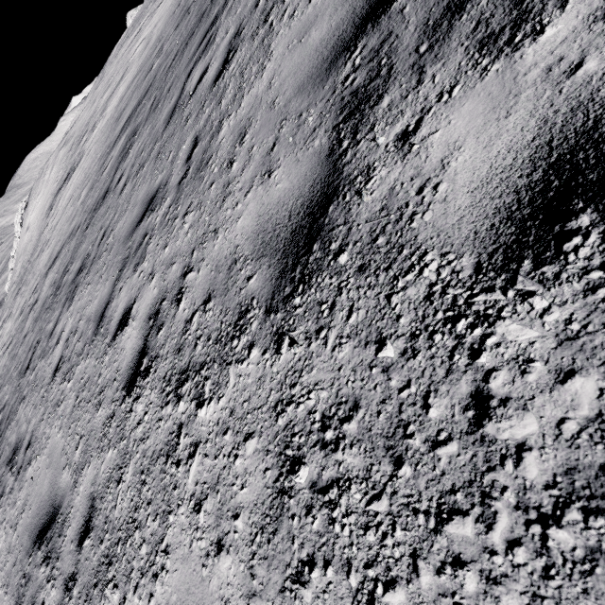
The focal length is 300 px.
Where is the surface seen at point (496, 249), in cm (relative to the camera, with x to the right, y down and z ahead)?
(63, -17, 99)

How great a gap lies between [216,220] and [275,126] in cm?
90

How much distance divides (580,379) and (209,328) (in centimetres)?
194

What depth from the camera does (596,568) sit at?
0.66 metres

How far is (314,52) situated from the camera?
2.35 meters

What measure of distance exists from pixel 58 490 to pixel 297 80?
4.93 meters

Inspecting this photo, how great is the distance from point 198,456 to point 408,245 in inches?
64.8

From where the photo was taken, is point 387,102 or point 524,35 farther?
point 387,102

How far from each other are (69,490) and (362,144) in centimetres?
430

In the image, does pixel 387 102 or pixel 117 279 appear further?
pixel 117 279

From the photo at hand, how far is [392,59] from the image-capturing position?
1.65m

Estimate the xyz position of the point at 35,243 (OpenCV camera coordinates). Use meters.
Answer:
(-20.10, -4.45, 22.77)

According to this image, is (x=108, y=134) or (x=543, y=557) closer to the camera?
(x=543, y=557)

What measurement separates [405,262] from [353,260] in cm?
26

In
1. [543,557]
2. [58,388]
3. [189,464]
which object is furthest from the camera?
[58,388]

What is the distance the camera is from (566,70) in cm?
100

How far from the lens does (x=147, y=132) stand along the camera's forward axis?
7074 millimetres

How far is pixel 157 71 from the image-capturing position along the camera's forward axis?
32.7 feet

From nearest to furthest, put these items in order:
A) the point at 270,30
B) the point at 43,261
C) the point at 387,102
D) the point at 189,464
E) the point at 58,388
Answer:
the point at 387,102 < the point at 189,464 < the point at 270,30 < the point at 58,388 < the point at 43,261

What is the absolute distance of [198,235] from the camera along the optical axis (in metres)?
2.81

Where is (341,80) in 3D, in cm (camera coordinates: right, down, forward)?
(25, -142, 194)

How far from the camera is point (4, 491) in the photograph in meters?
5.68

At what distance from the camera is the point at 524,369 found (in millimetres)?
847
